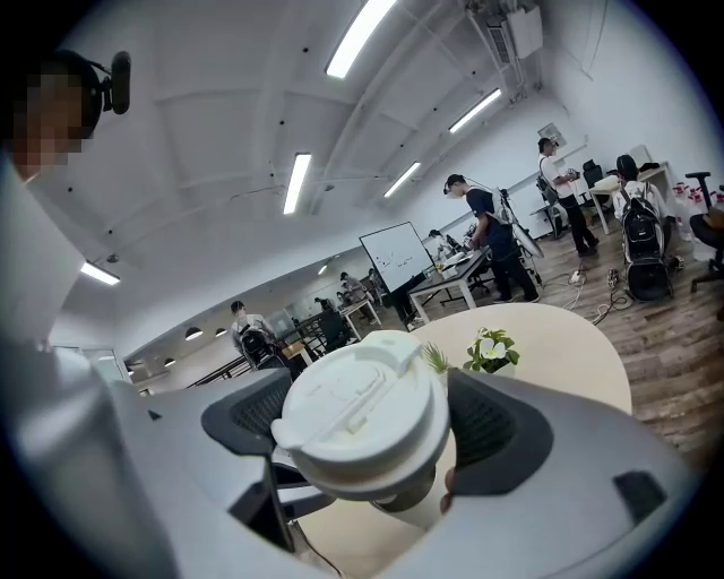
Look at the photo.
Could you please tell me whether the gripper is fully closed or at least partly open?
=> The gripper is partly open, with its two jaws apart on either side of a lidded cup.
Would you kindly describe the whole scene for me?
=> A gripper is at a cup with a white lid, above a light round table that also holds a small plant with a white flower. Behind it is a large white room with a wood-look floor, a whiteboard and several desks. A number of people are standing or working around the room, some of them wearing backpacks.
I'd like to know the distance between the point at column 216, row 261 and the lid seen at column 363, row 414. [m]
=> The Euclidean distance from the point at column 216, row 261 to the lid seen at column 363, row 414 measures 3.84 meters.
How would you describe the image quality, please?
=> Wide fisheye view, with dark corners and slight blur.
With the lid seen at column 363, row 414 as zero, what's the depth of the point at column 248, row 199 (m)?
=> The depth of the point at column 248, row 199 exceeds that of the lid seen at column 363, row 414 by 2.57 meters.
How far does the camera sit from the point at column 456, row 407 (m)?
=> Seen from the camera, the point at column 456, row 407 lies at a depth of 0.07 meters.
